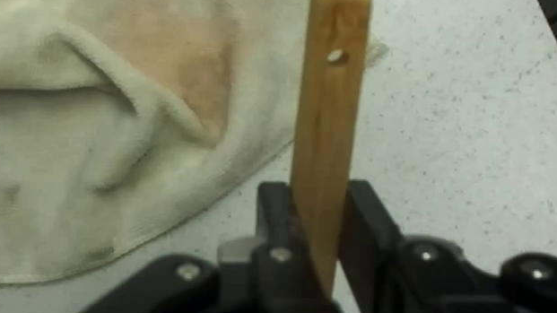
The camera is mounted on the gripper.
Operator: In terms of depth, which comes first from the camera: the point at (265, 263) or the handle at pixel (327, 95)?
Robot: The point at (265, 263).
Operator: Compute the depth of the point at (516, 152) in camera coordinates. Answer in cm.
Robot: 37.0 cm.
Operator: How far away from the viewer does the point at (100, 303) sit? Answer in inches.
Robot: 4.3 in.
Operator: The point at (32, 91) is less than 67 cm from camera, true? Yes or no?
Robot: Yes.
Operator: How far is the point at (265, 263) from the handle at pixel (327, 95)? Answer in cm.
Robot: 5.0 cm.
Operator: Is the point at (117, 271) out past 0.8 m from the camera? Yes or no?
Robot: No.
